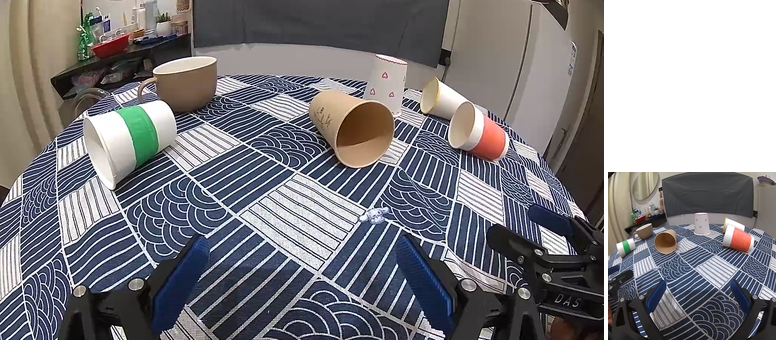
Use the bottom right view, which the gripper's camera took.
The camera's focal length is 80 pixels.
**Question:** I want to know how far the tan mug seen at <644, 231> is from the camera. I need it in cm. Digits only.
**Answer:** 35.1

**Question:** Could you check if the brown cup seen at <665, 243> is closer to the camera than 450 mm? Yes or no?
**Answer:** yes

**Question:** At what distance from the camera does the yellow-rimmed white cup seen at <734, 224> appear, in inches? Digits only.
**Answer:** 10.8

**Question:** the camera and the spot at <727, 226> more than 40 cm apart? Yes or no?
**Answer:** no

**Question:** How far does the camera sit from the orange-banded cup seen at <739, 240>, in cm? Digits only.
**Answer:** 18.9

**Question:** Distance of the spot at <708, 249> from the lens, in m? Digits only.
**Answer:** 0.241

